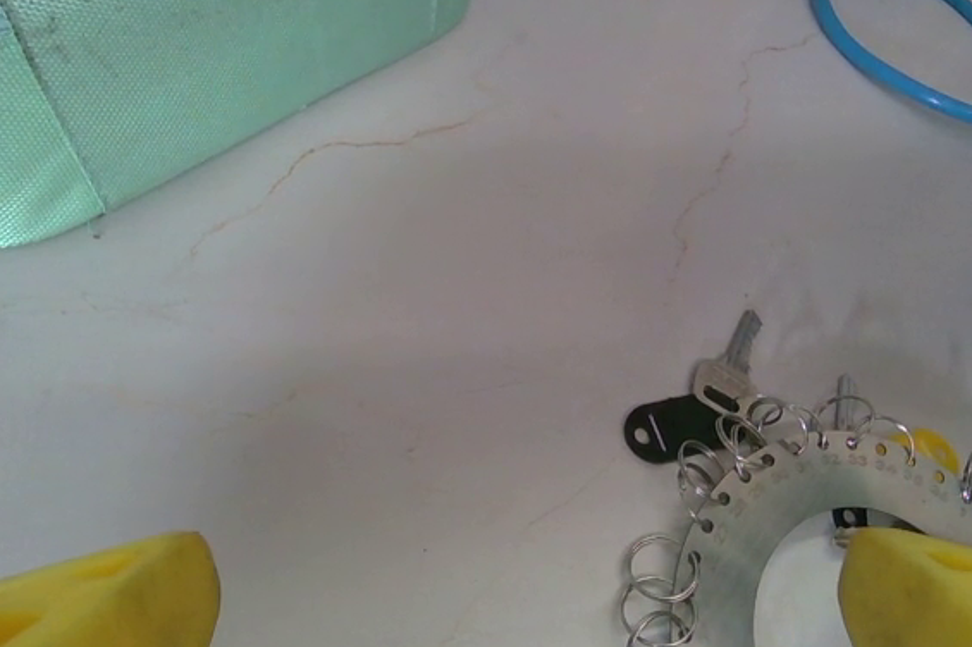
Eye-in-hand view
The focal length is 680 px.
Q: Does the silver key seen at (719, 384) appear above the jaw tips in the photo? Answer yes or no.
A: Yes
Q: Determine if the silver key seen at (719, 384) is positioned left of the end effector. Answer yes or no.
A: No
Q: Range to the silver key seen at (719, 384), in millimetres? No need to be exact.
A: 255
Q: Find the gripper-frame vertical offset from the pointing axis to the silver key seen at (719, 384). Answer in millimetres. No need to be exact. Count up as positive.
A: -62
